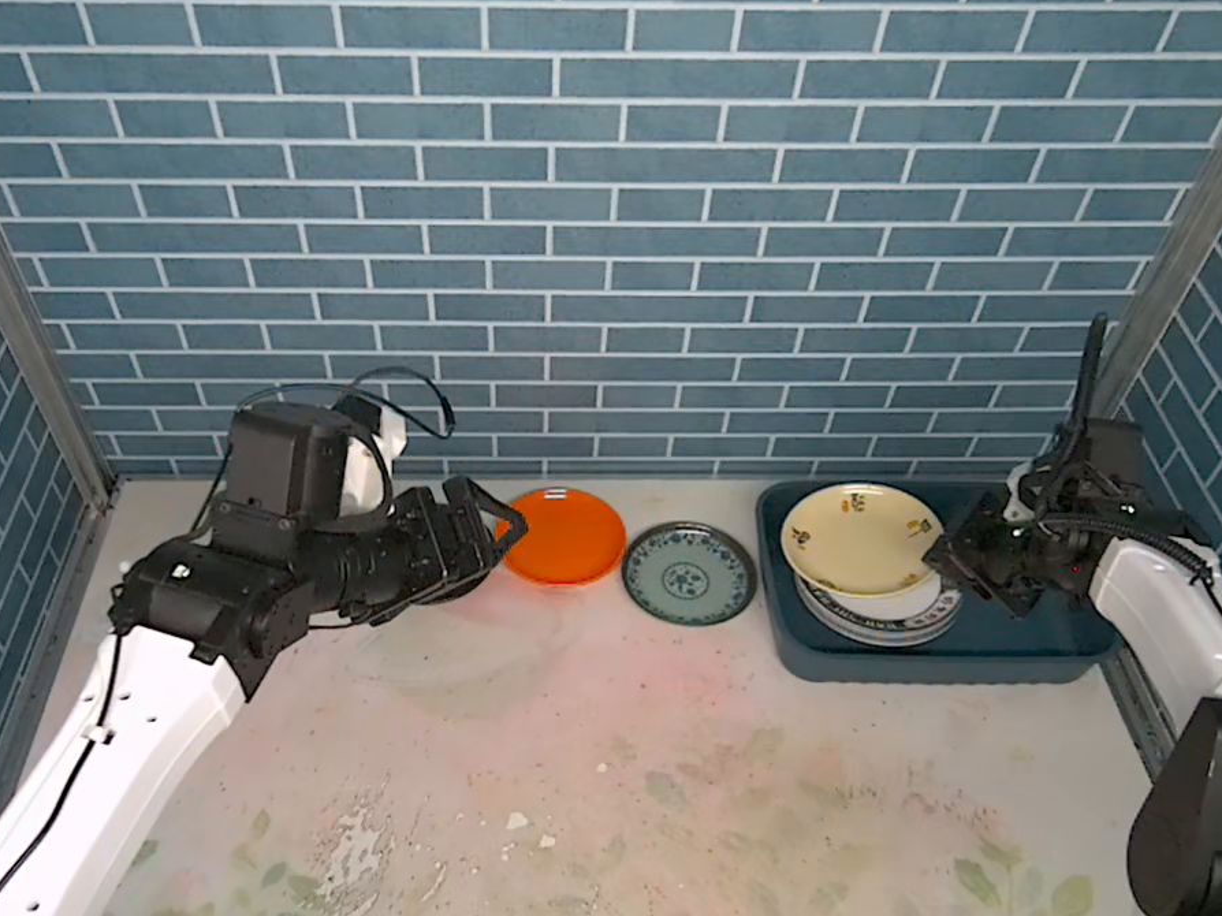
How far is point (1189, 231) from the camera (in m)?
1.005
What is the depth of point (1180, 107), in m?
0.932
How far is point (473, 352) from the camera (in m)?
1.142
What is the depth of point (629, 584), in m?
1.133
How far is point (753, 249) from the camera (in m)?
1.041
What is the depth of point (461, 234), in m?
1.029
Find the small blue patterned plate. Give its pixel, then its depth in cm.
(680, 573), 115.3 cm
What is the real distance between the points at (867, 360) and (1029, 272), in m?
0.183
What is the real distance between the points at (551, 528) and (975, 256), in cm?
54.2
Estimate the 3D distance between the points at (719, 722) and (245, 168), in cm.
72.3
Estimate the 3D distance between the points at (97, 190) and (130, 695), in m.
0.716
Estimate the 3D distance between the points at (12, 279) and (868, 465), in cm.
101.0
